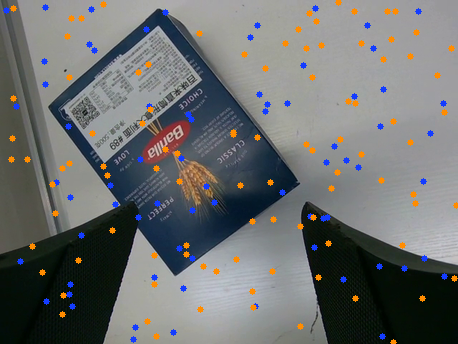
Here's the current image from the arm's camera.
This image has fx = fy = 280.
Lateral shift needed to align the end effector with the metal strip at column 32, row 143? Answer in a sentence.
The left/right gap between the gripper fingers and the metal strip at column 32, row 143 measures 9.8 in left.
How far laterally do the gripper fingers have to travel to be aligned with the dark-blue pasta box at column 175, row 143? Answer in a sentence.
With respect to the gripper tips, the lateral displacement of the dark-blue pasta box at column 175, row 143 is 1.6 in left.
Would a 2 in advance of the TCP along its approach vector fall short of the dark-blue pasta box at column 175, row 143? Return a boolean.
True
